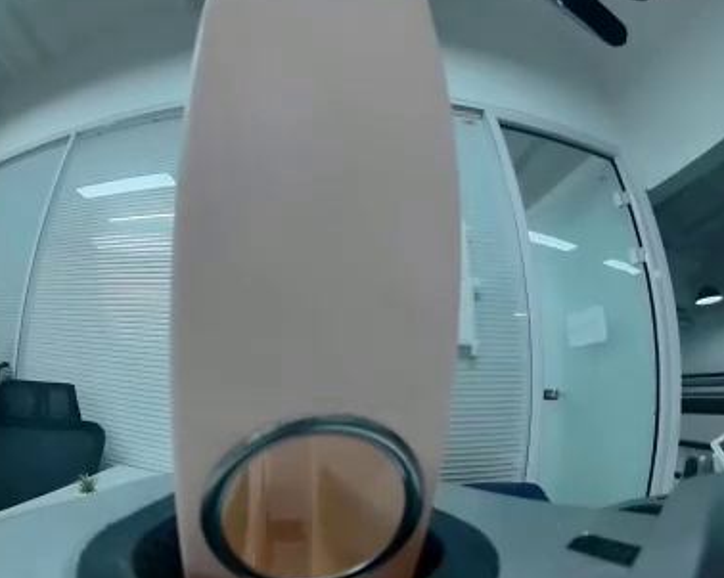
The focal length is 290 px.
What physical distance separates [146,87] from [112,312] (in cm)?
132.3

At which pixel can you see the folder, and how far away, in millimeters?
(311, 180), 51 millimeters

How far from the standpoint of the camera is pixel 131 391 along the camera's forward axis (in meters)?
0.76

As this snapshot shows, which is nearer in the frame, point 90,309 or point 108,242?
point 90,309

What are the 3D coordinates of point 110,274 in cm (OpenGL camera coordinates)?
(-97.6, 8.5, -86.1)

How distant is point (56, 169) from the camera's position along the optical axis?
949 millimetres

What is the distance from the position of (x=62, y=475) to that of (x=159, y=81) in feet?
6.40

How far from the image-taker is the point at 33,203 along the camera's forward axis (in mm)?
876

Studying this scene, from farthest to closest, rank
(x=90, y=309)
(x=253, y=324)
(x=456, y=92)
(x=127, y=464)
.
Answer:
(x=456, y=92)
(x=90, y=309)
(x=127, y=464)
(x=253, y=324)

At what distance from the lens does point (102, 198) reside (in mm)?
947

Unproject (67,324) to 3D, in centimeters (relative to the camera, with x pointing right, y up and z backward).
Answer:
(-116.5, -11.5, -77.0)

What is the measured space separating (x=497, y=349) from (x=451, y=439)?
361 millimetres

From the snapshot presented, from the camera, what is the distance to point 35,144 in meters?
0.96

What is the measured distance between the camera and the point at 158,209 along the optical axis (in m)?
0.97

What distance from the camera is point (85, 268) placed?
2.778 ft

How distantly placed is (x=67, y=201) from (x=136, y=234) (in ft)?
1.75

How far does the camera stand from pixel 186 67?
123.1 centimetres

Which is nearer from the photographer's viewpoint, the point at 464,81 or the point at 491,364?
the point at 491,364
